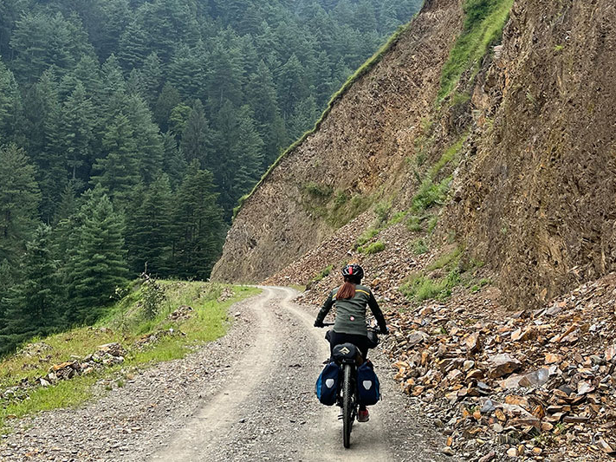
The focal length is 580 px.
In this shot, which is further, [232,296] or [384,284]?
[232,296]

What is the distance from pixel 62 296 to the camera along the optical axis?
43.7m

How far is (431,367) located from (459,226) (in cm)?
962

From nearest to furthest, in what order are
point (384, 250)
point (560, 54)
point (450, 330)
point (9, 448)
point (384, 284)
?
point (9, 448) < point (450, 330) < point (560, 54) < point (384, 284) < point (384, 250)

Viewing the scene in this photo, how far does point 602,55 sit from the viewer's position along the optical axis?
432 inches

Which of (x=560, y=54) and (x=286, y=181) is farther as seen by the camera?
(x=286, y=181)

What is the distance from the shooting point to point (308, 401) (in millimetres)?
8666

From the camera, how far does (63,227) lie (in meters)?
59.0

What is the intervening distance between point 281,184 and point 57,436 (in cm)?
3818

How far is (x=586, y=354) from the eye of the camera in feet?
23.1

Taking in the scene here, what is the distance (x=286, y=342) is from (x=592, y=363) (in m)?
8.22

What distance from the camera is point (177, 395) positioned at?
30.6ft

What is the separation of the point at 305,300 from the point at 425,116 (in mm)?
17163

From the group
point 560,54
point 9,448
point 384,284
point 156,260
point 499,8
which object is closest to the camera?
point 9,448

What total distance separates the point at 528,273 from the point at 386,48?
110ft

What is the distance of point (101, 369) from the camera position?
11.0 metres

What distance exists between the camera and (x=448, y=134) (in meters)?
27.3

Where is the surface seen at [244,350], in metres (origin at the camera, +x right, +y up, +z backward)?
(-1.45, -2.74, -13.25)

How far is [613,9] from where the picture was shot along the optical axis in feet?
36.3

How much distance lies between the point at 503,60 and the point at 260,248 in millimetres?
26989

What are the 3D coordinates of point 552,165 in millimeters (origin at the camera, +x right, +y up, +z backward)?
(4903, 1304, -11735)

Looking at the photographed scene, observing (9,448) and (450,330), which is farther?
(450,330)

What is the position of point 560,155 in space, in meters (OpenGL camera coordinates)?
(4.96, 1.48, -11.51)
